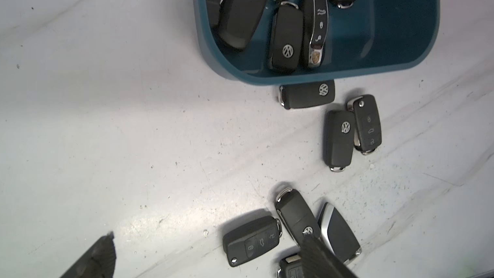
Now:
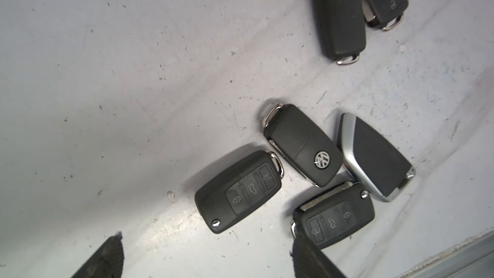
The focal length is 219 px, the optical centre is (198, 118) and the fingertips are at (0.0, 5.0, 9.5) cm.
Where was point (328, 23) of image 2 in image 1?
[331, 144]
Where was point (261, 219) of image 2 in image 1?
[259, 261]
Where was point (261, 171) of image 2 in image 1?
[270, 232]
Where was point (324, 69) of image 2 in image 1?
[321, 169]
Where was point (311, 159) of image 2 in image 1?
[301, 229]
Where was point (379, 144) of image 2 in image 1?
[343, 227]
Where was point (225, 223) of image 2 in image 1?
[239, 261]
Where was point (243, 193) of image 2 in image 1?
[255, 244]
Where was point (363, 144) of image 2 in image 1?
[334, 226]
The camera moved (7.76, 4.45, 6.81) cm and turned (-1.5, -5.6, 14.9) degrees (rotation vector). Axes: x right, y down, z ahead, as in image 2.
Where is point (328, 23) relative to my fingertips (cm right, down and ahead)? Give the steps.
In image 1: (331, 144)
Lens distortion: small, but non-square pixels can throw off triangulation
Estimated depth ≈ 16.4 cm
Right of the camera ≈ 9.8 cm
Down from the camera ≈ -6.7 cm
From the fingertips = (right, down, depth) - fingertips = (9.8, -6.7, 16.4) - (0.0, 5.0, 9.5) = (9.8, -11.7, 6.9) cm
Between the fingers? no
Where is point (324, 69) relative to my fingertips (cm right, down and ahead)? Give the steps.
In image 1: (321, 169)
Lens distortion: small, but non-square pixels can throw off triangulation
Estimated depth ≈ 17.8 cm
Right of the camera ≈ 10.3 cm
Down from the camera ≈ -3.8 cm
From the fingertips = (right, down, depth) - fingertips = (10.3, -3.8, 17.8) - (0.0, 5.0, 9.5) = (10.3, -8.8, 8.3) cm
Between the fingers? no
